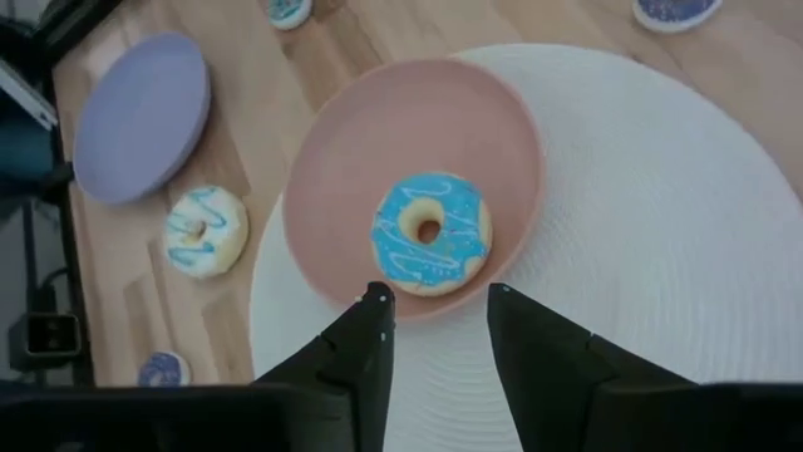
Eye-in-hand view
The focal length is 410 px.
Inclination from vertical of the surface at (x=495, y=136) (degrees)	67 degrees
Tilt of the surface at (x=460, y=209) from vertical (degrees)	89 degrees
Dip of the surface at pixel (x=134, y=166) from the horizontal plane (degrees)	5 degrees
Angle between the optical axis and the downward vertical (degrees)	27 degrees
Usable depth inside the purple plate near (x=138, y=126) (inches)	0.6 in
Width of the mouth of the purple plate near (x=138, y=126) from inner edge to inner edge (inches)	7.1 in
